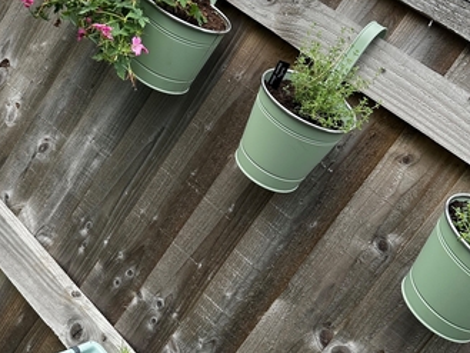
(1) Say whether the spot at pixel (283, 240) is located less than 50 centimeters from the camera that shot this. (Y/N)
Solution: N.
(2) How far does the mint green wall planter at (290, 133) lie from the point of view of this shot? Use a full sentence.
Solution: The camera is separated from the mint green wall planter at (290, 133) by 98.0 centimeters.
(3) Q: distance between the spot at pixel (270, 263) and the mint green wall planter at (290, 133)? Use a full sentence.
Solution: distance from the spot at pixel (270, 263) to the mint green wall planter at (290, 133) is roughly 25.6 centimeters
